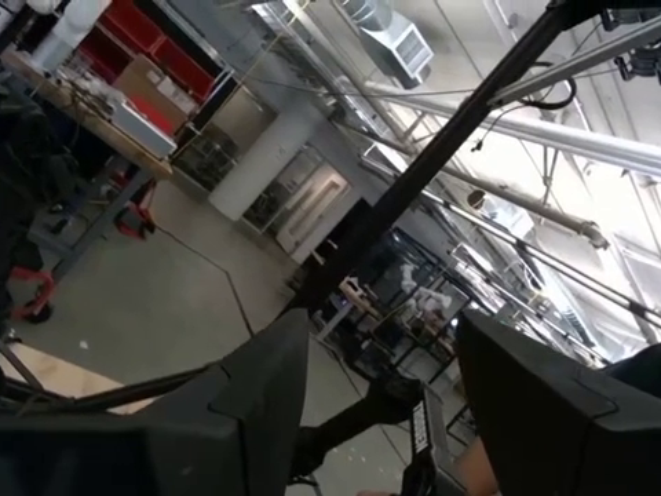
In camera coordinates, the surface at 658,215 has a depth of 11.6 feet.
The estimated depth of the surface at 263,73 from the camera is 18.9 feet.
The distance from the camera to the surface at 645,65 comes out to 7.2 feet.
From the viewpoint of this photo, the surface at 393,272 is 18.4 feet away.
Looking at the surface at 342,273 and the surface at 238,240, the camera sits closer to the surface at 342,273.
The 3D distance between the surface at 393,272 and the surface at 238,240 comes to 7.4 feet.
